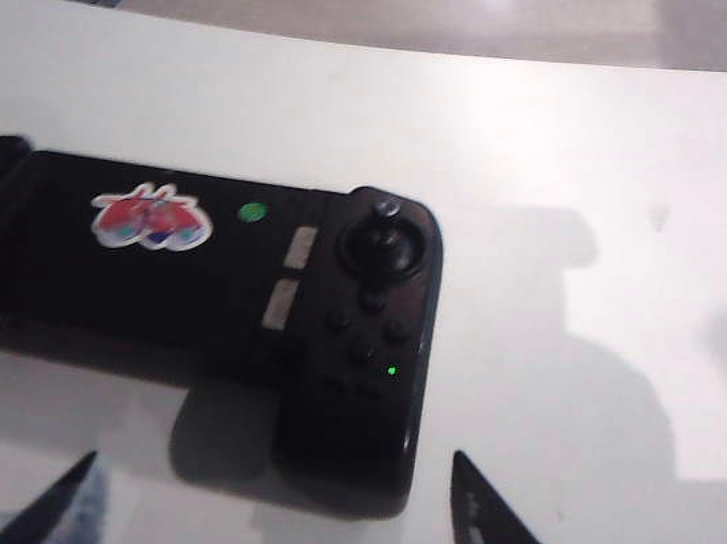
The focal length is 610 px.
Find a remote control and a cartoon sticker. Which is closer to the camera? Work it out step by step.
Remote control: pixel (303, 291), depth ≈ 19.5 cm
Cartoon sticker: pixel (160, 218), depth ≈ 23.0 cm
Compare the depths: 19.5 < 23.0
Closer: remote control
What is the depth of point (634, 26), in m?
1.61
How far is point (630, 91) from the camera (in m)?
0.32
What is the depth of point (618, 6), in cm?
168.7
